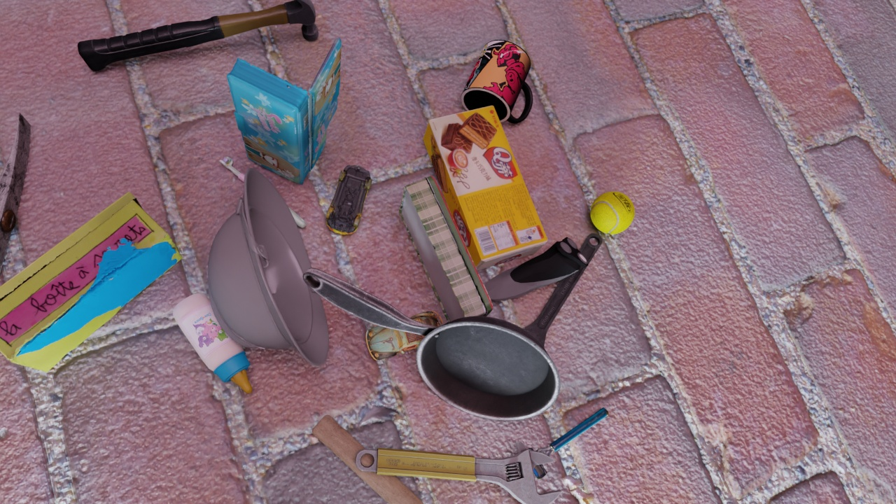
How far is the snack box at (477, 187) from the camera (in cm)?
96.1
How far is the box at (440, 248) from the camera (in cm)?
88.9
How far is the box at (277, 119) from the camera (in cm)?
85.0
